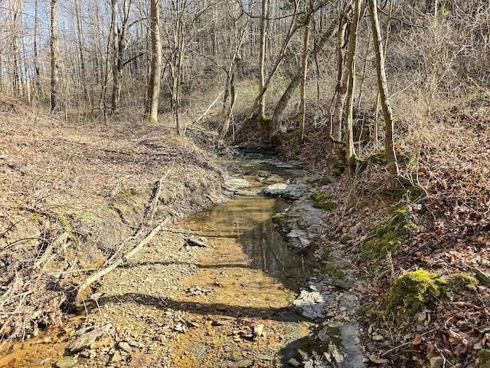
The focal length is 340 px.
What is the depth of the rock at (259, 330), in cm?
445.1
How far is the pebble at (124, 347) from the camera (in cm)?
420.3
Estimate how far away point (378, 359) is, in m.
3.62
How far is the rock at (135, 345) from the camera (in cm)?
426.6
